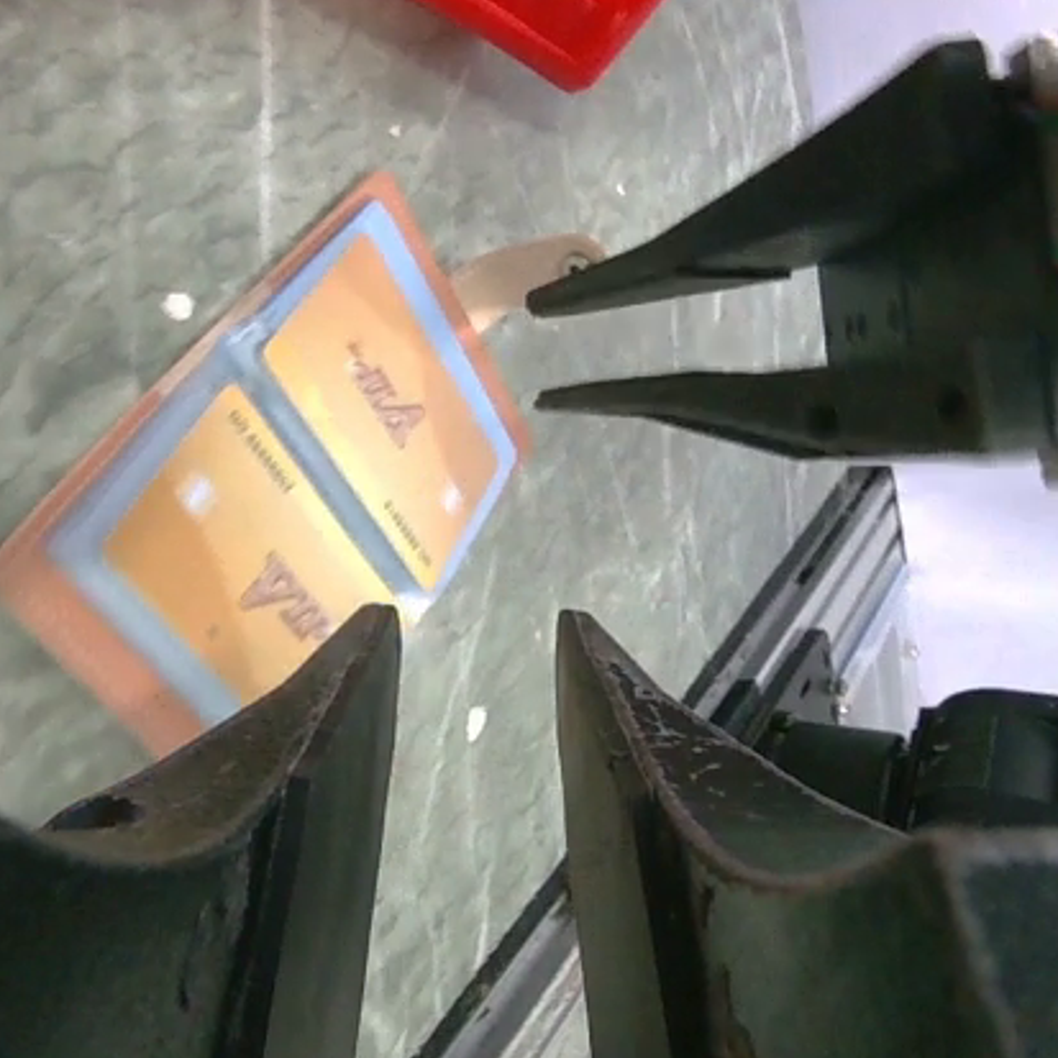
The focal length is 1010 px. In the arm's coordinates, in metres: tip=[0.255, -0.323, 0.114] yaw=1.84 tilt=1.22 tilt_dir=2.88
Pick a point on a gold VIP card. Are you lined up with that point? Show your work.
Gold VIP card: at (226, 544)
Where the gripper would land, going straight down: (127, 617)
Offset right in the image ≈ 0.024 m
Offset up in the image ≈ 0.016 m
Image right, in the arm's axes = (cos(yaw), sin(yaw)) = (cos(1.84), sin(1.84)) = (-0.266, 0.964)
Image up, in the arm's axes = (-sin(yaw), cos(yaw)) = (-0.964, -0.266)
Move = offset right × image right + offset up × image up = 0.024 × (-0.266, 0.964) + 0.016 × (-0.964, -0.266) = (-0.022, 0.019) m
New position = tip + move = (0.255, -0.323) + (-0.022, 0.019) = (0.233, -0.304) m
Distance to move = √((-0.022)² + 0.019²) = 0.029 m
Lined up (within 0.02 m)? 0.029 ≥ 0.02, so no
